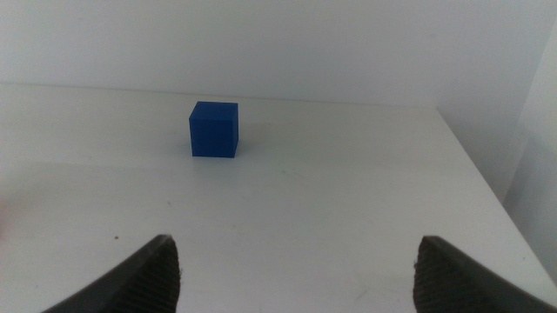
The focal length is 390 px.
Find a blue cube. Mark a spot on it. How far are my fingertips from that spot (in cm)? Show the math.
Where the fingertips would meet: pixel (297, 264), depth ≈ 11.9 cm
Blue cube: pixel (213, 117), depth ≈ 44.8 cm
Forward = object depth - fingertip depth = 44.8 - 11.9 = 32.9 cm
Right of the fingertips ≈ -7.5 cm
Down from the fingertips ≈ -7.9 cm
Straight-line distance = √(forward² + right² + down²) = √(32.9² + (-7.5)² + (-7.9)²) = 34.7 cm
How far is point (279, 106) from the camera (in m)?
0.62
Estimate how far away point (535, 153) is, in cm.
58.8
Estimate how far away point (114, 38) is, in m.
0.62
